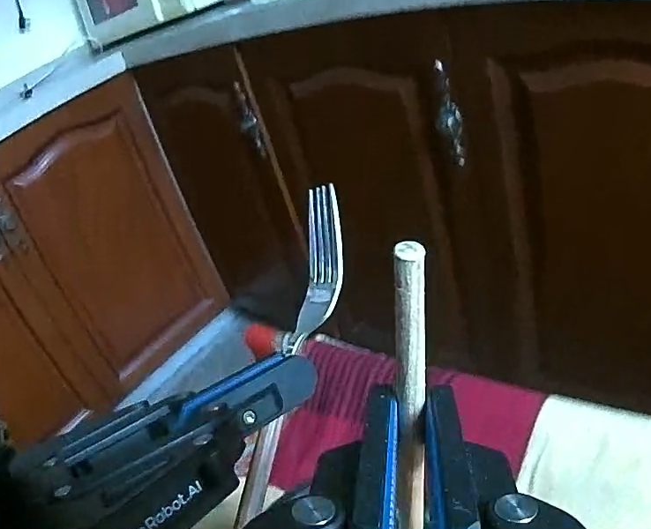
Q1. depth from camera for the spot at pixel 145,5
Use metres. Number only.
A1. 1.21

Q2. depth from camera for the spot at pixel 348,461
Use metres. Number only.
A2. 0.10

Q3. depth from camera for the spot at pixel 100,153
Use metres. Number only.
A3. 1.10

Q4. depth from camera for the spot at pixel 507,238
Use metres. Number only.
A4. 0.74

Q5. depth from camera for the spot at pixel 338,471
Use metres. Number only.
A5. 0.09

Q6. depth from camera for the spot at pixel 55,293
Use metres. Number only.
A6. 1.08

